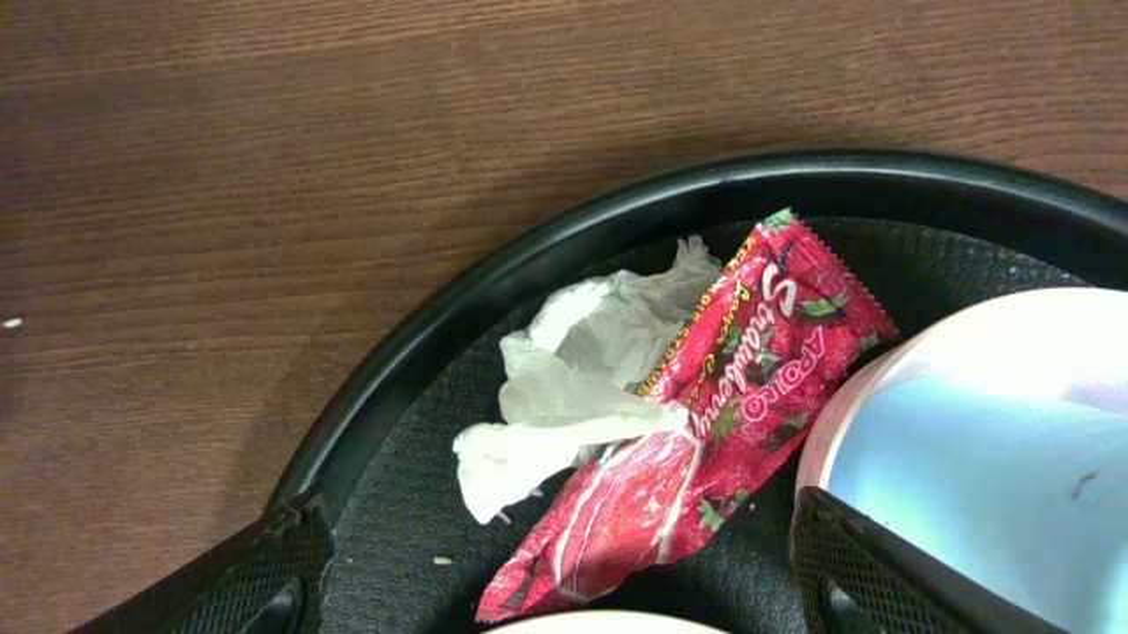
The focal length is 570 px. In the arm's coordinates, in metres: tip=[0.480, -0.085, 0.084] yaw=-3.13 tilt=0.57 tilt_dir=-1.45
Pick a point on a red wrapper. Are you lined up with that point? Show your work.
Red wrapper: pixel (785, 323)
Going straight down, the gripper lands at: (576, 470)
Gap right in the picture ~ 0.057 m
Gap up in the picture ~ 0.040 m
Picture right, in the arm's axes = (cos(yaw), sin(yaw)) = (cos(-3.13), sin(-3.13)) = (-1.000, -0.012)
Picture up, in the arm's axes = (-sin(yaw), cos(yaw)) = (0.012, -1.000)
Move = gap right * picture right + gap up * picture up = 0.057 * (-1.000, -0.012) + 0.040 * (0.012, -1.000) = (-0.057, -0.041) m
Goal = tip + move = (0.480, -0.085) + (-0.057, -0.041) = (0.423, -0.126) m
Length of the move = sqrt((-0.057)**2 + (-0.041)**2) = 0.070 m
Lined up (within 0.02 m)? 0.070 >= 0.02, so no
